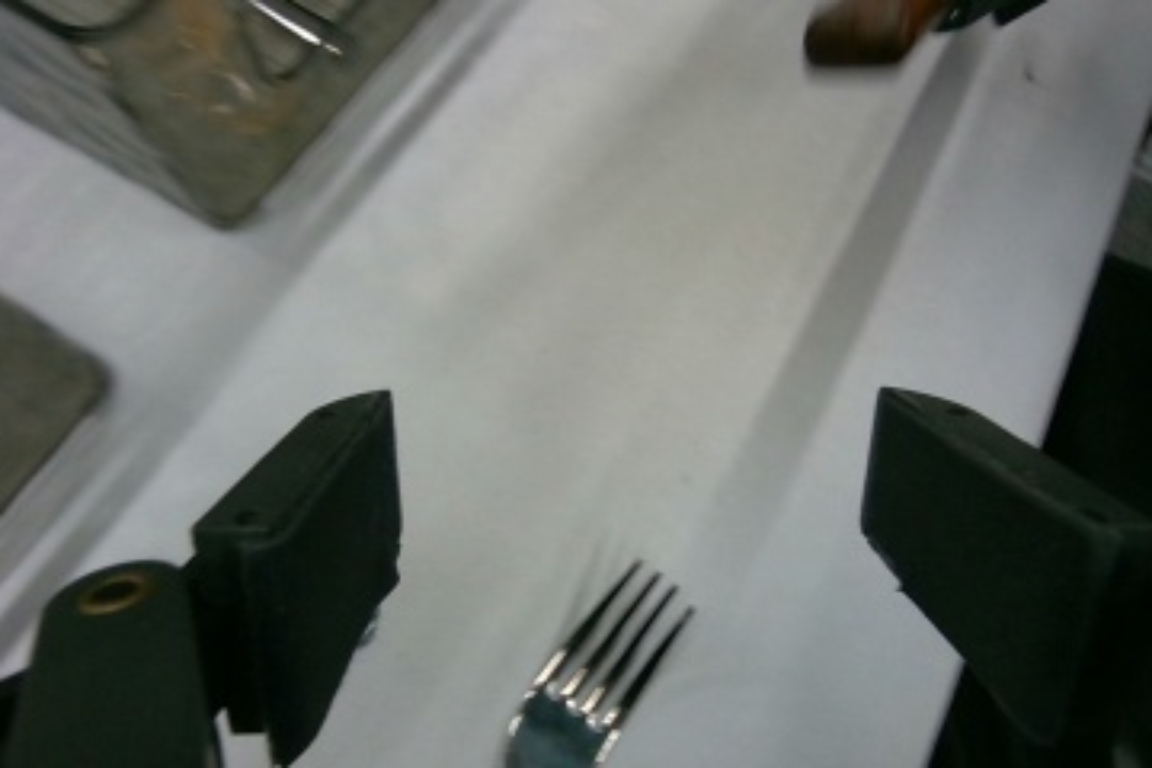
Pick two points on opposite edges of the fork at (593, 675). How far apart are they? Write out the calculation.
Actual size ~ 2.4 cm
Endpoints: (553, 652), (636, 701)
Apparent size = sqrt((636 - 553)**2 + (701 - 652)**2) = 96 px
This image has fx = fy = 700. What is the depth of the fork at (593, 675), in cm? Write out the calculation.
Depth = focal length * actual size / apparent size = 700 * 2.4 / 96 = 17.5 cm
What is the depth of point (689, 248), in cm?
22.4
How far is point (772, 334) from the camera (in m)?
0.22
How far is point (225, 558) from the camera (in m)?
0.07
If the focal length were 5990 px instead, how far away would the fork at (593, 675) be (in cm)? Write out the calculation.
Depth = focal length * actual size / apparent size = 5990 * 2.4 / 96 = 149.8 cm
